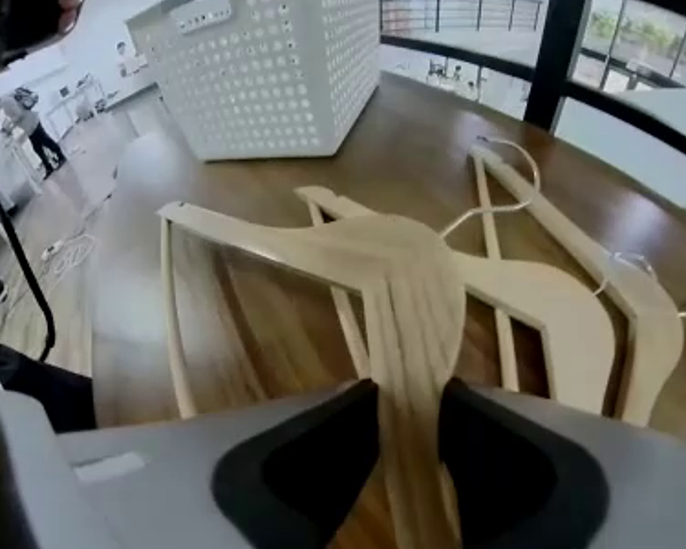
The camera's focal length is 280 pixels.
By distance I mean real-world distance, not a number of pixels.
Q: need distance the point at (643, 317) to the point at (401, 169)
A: 27.2cm.
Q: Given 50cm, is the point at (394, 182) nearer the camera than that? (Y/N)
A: Y.
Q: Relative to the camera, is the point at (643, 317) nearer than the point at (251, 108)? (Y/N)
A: Y.
